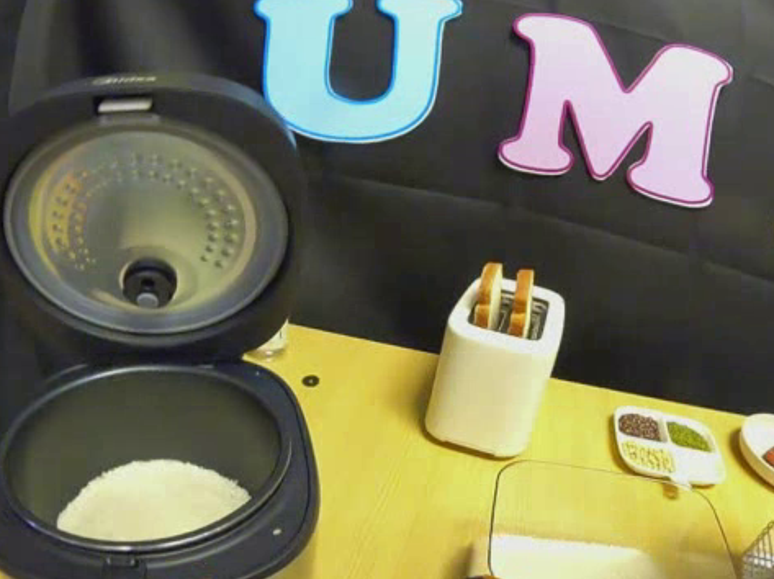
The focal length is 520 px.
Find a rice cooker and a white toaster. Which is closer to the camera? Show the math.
Rice cooker: at (144, 519), depth: about 36.5 cm
White toaster: at (496, 363), depth: about 51.4 cm
Compare the depths: 36.5 < 51.4
Answer: rice cooker
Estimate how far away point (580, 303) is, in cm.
76.8
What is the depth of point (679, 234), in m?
0.672
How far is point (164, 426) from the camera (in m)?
0.416
